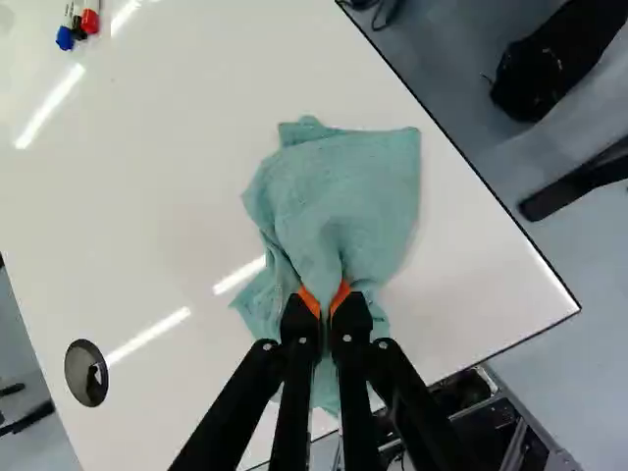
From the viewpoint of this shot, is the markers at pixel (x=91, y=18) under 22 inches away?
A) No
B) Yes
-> B
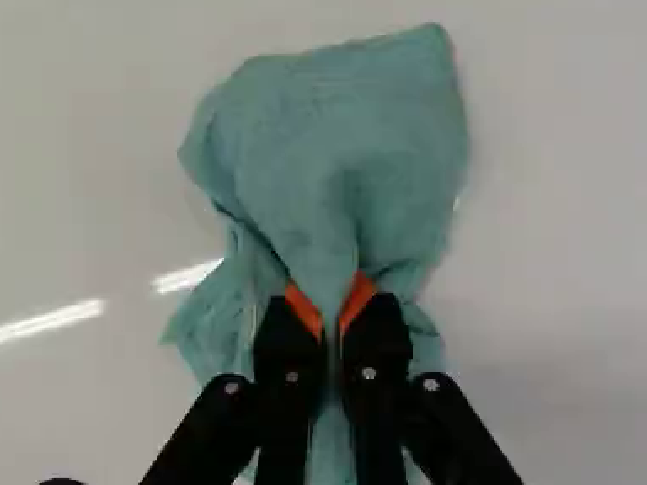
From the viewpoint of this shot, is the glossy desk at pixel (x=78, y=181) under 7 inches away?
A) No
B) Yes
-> A
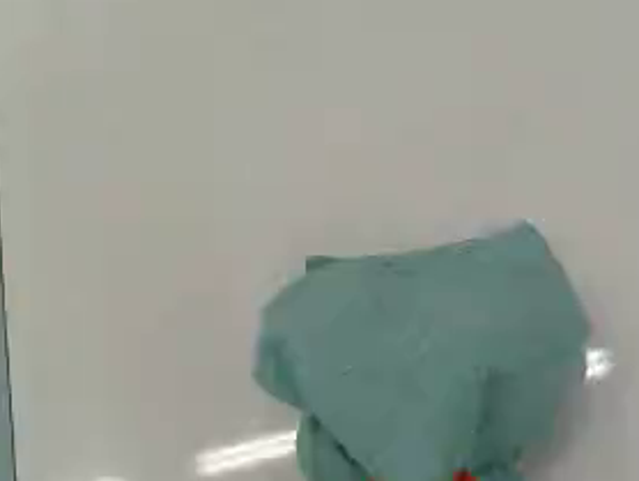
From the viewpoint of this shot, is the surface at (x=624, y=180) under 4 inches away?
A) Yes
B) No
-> B
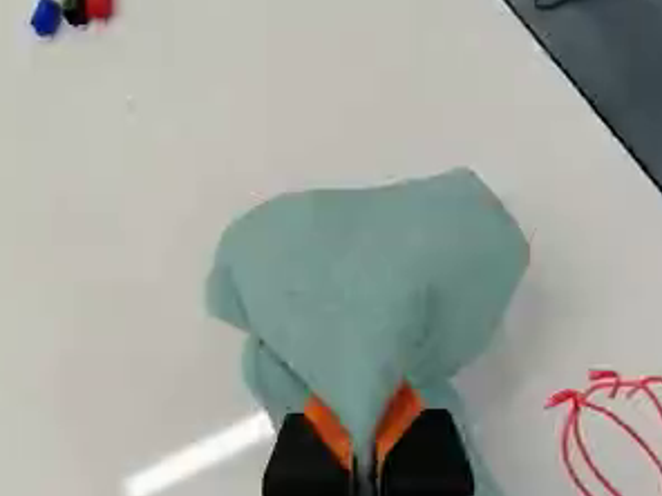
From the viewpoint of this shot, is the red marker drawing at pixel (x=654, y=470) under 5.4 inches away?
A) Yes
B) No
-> B
